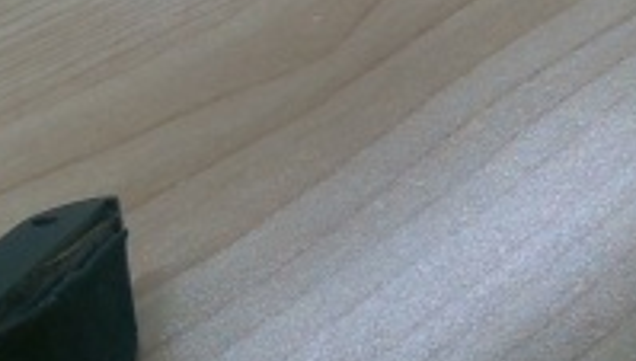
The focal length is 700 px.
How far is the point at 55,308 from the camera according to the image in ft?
0.24

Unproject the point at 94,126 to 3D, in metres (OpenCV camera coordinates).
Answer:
(-0.037, -0.009, 0.122)

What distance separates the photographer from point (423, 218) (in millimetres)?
110

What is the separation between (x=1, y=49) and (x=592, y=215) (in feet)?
0.35

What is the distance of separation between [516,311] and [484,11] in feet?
0.19

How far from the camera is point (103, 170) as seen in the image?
0.385ft

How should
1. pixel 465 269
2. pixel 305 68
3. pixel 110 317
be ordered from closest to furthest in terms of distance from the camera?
pixel 110 317 → pixel 465 269 → pixel 305 68

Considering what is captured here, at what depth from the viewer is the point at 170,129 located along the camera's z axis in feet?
0.40

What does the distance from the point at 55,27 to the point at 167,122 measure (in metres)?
0.03

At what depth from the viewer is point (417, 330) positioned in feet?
0.33

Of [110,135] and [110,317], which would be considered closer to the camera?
[110,317]

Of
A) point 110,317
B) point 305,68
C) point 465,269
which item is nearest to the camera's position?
point 110,317

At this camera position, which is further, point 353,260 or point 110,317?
point 353,260

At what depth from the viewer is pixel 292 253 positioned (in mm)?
108

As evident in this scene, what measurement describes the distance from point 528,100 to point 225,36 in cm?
5.5

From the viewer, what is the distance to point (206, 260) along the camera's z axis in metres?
0.11

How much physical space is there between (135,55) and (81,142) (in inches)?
0.75

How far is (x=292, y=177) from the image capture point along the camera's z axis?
0.376 ft

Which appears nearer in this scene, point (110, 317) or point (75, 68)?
point (110, 317)

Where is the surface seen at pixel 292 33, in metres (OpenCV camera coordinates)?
(-0.004, -0.026, 0.129)

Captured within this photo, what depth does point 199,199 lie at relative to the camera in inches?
4.47

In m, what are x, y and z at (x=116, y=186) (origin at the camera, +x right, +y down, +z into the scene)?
(-0.032, 0.001, 0.116)
